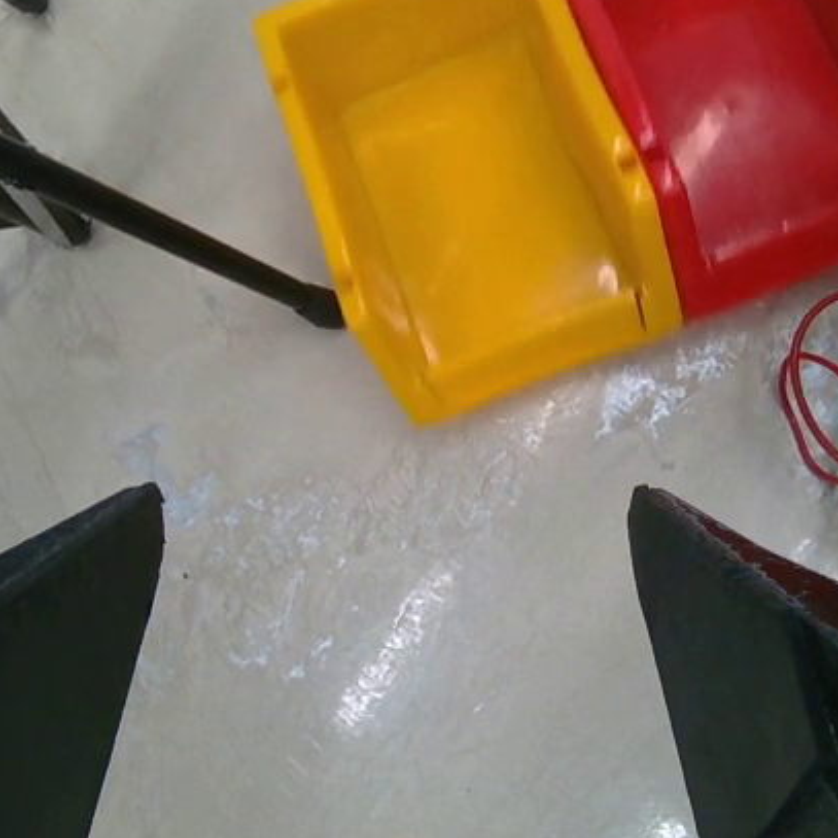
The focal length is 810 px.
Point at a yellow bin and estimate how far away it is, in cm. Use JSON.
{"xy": [480, 194], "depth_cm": 37.4}
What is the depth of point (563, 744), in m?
0.339
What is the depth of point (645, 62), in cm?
37.0
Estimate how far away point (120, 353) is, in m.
0.409
